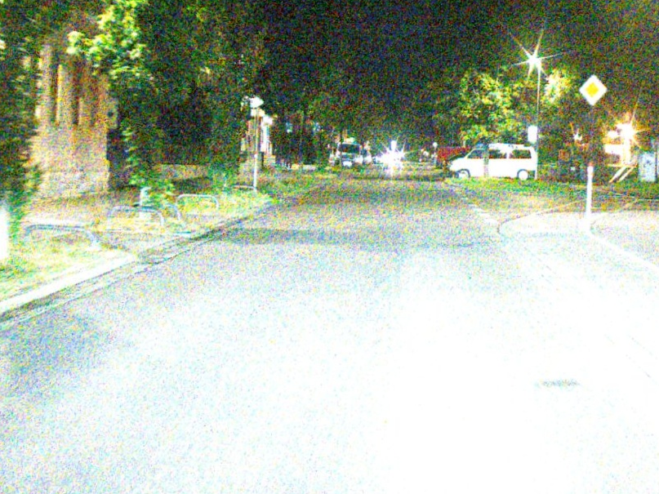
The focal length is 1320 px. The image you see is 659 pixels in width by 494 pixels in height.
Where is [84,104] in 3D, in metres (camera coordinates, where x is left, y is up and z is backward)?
(6.53, 3.65, -35.80)

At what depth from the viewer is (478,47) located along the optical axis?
72147mm

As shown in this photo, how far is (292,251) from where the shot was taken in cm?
2072

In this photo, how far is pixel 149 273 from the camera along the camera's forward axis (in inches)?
680

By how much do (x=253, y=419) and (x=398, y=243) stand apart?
1506 cm

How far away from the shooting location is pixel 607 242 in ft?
75.4

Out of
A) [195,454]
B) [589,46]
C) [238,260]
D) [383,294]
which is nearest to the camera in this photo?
[195,454]

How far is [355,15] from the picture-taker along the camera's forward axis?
156 feet

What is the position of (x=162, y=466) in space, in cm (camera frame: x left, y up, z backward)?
(82, -102, -667)

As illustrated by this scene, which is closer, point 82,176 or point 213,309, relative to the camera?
point 213,309

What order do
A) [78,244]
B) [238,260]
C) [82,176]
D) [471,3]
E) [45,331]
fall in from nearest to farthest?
[45,331], [238,260], [78,244], [82,176], [471,3]

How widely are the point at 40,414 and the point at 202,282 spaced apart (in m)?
7.92

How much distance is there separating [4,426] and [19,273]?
25.1 feet

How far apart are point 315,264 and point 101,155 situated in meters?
20.5

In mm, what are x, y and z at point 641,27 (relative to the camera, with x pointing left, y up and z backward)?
(-13272, 8882, -54827)

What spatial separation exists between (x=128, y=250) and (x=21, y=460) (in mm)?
13216

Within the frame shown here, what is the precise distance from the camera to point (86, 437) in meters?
7.20

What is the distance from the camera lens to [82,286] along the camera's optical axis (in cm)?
1535

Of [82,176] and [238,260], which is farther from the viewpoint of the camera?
[82,176]

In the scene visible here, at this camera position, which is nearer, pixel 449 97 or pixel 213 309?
pixel 213 309

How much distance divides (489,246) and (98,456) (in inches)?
625

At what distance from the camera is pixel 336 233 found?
25232mm

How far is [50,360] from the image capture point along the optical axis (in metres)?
9.88
